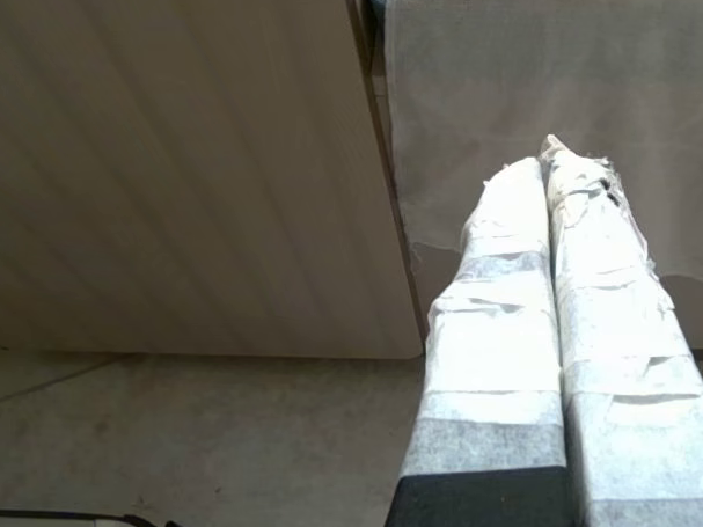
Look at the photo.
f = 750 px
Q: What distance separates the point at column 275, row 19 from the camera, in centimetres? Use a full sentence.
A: The distance from the camera to the point at column 275, row 19 comes out to 33.9 centimeters.
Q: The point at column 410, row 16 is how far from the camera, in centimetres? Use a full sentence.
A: Relative to the camera, the point at column 410, row 16 sits at a depth of 35.0 centimeters.
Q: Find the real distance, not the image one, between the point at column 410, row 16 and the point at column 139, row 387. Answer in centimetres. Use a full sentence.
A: The actual distance between the point at column 410, row 16 and the point at column 139, row 387 is close to 55.3 centimeters.
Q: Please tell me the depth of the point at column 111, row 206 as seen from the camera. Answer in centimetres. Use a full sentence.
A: From the lens, the point at column 111, row 206 is about 50.9 centimeters away.
